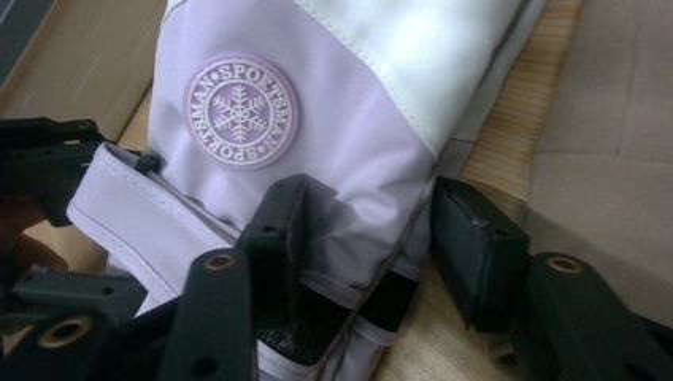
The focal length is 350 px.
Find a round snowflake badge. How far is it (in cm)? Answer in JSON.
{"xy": [242, 103], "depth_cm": 9.9}
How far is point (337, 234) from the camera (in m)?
0.090
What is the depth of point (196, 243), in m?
0.107
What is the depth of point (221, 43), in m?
0.096
